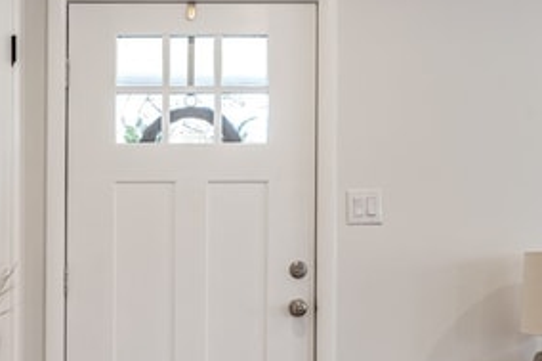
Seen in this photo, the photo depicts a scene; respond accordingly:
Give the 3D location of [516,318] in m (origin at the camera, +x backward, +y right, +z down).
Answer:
(-2.84, 0.86, 0.49)

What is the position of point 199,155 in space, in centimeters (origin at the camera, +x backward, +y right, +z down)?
(-279, -25, -9)

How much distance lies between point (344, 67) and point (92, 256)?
43.7 inches

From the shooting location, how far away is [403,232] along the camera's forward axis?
111 inches

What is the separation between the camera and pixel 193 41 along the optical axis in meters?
2.85

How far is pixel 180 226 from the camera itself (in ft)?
9.08

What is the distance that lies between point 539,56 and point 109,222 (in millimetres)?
1633

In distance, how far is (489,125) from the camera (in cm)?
290

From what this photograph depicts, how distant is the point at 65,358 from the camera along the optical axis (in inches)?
107

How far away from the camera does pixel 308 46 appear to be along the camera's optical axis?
9.42ft

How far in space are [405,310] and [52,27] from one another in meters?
1.59

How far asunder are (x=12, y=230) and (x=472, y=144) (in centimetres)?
162

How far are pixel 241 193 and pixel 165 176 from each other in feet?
0.91

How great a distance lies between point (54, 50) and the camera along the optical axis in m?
2.75

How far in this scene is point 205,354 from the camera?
9.03 feet

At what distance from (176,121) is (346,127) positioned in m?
0.60

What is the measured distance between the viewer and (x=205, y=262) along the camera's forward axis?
109 inches

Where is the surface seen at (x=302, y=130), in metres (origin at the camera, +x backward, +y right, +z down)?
(-2.84, 0.11, -0.17)
